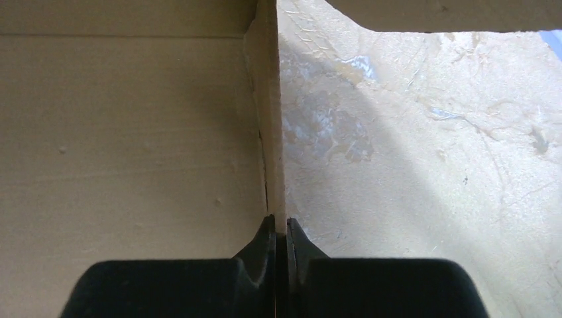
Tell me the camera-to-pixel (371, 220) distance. 19.5 centimetres.
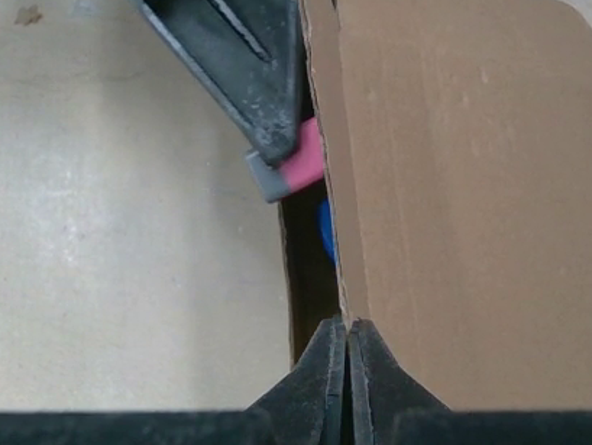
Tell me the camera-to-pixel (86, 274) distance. 36.6 centimetres.
